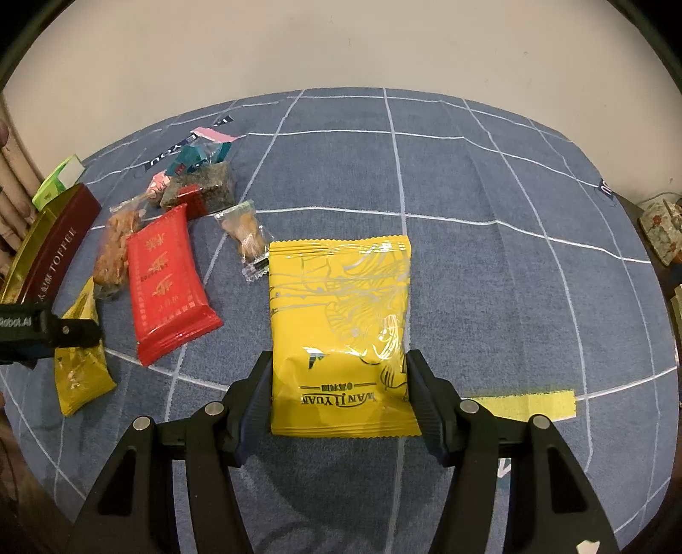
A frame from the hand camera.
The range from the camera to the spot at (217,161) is 19.4 cm.
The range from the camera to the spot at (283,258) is 12.9 cm.
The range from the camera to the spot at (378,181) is 19.4 cm.
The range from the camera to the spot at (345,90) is 31.2 cm.
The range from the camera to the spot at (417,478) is 9.4 cm.
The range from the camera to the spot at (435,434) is 7.0 cm.
